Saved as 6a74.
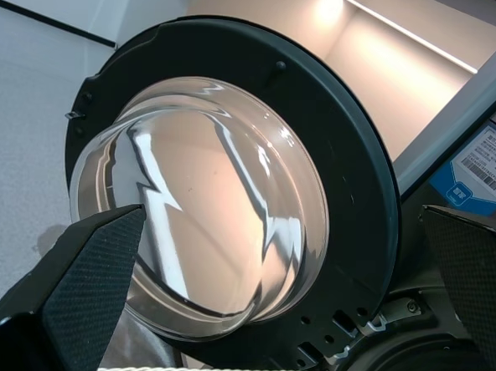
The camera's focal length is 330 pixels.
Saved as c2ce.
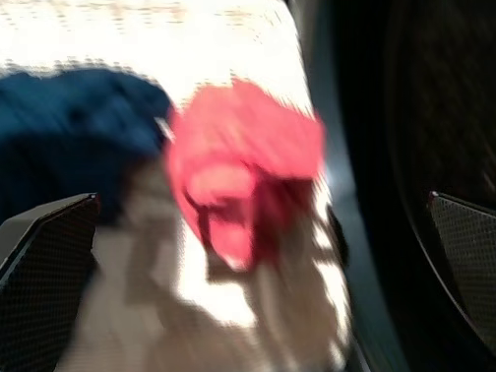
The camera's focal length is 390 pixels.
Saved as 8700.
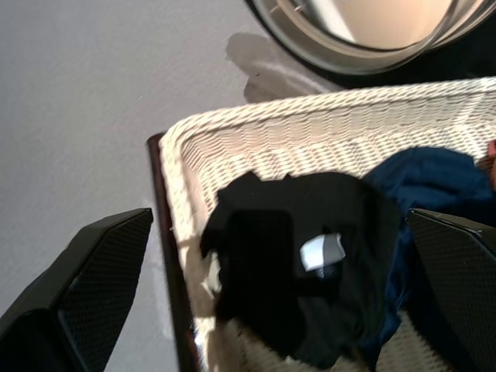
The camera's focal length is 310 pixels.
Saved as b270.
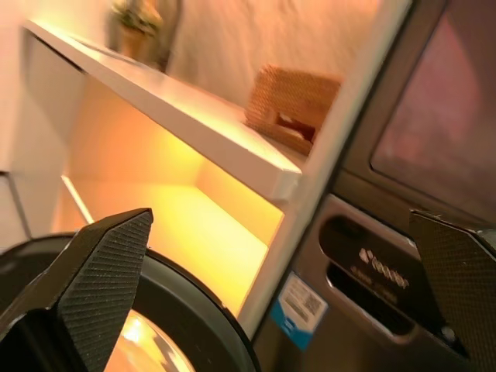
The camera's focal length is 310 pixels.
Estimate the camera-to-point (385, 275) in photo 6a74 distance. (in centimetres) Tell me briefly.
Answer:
Its depth is about 30.0 cm.
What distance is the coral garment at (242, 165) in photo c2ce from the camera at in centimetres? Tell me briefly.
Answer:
I'd say 24.7 cm.
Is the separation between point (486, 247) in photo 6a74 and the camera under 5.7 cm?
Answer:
nope
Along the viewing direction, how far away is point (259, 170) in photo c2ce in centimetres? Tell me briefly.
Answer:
That's 24.6 cm.
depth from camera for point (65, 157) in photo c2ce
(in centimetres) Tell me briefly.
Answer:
About 26.7 cm from the camera.
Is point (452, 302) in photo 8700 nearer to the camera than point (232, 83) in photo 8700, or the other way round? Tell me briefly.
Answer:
Point (452, 302) in photo 8700 is closest.
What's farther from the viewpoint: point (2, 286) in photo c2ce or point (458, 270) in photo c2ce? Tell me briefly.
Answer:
Point (458, 270) in photo c2ce lies farther out.
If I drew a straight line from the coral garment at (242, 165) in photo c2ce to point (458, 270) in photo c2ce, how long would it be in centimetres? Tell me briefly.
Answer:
Straight line: 16.3 cm.
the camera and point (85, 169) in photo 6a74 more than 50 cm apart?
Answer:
nope
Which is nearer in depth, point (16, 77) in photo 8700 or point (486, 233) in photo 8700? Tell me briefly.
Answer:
Looks like point (486, 233) in photo 8700.
